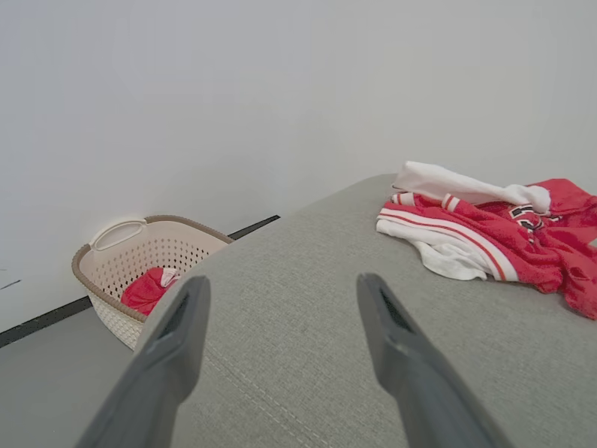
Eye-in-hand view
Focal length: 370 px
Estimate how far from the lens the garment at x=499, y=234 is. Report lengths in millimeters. Its depth is about 359mm.
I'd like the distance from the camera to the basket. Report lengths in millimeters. It's 762mm away.
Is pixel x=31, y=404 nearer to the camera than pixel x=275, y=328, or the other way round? Pixel x=275, y=328, I think.
